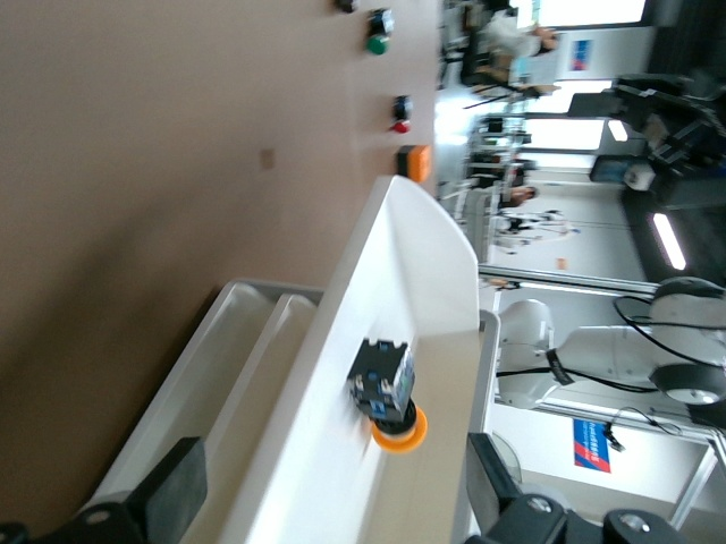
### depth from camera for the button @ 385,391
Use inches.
Approximately 10.0in.

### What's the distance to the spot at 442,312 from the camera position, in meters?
Approximately 0.379m.

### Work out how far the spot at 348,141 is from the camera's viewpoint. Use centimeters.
Approximately 76.9cm.

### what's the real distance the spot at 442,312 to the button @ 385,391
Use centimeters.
I'd say 14.1cm.

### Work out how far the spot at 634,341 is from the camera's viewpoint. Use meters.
0.788m, roughly.

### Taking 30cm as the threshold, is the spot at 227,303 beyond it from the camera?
yes

